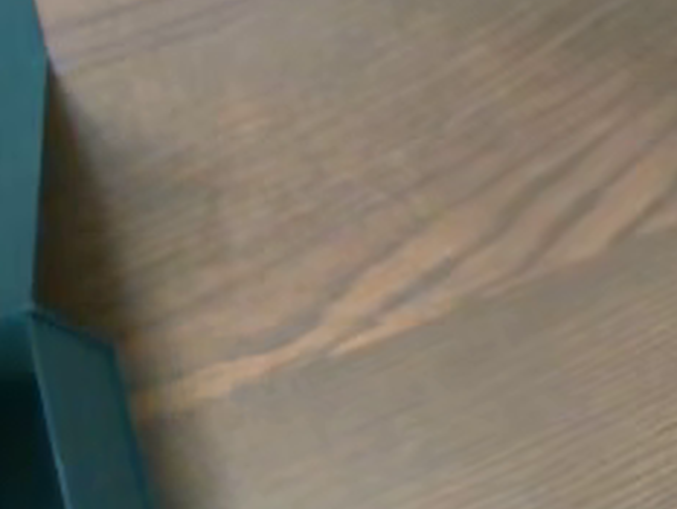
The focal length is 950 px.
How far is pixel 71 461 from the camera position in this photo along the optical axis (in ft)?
1.22

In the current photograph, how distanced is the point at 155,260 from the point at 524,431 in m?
0.20

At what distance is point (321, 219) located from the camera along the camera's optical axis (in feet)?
1.52

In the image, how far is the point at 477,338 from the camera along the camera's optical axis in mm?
433

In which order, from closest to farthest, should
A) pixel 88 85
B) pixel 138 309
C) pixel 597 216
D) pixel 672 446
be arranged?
pixel 672 446 < pixel 597 216 < pixel 138 309 < pixel 88 85

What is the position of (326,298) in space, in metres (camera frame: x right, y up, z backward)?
(-0.004, -0.021, -0.452)

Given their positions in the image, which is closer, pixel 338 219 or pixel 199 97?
pixel 338 219

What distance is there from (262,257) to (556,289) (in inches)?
5.58

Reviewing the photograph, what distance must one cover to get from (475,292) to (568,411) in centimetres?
7.0

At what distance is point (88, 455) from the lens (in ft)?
1.29

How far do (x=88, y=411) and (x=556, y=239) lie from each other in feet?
0.73

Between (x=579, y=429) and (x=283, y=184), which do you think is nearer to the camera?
(x=579, y=429)

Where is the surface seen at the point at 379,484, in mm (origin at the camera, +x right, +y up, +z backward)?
(19, -103, -421)

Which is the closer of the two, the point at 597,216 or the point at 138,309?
the point at 597,216

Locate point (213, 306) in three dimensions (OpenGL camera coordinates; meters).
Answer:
(-0.058, -0.025, -0.461)

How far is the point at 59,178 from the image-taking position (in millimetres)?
498

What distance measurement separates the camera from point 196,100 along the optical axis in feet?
1.63

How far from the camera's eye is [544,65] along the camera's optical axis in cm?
46.7

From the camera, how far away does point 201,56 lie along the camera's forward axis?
0.50 metres

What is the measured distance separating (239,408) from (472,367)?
0.11 meters

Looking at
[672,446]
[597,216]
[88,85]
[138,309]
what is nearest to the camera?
[672,446]

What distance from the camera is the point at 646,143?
1.461ft

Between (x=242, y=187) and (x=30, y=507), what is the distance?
0.589ft
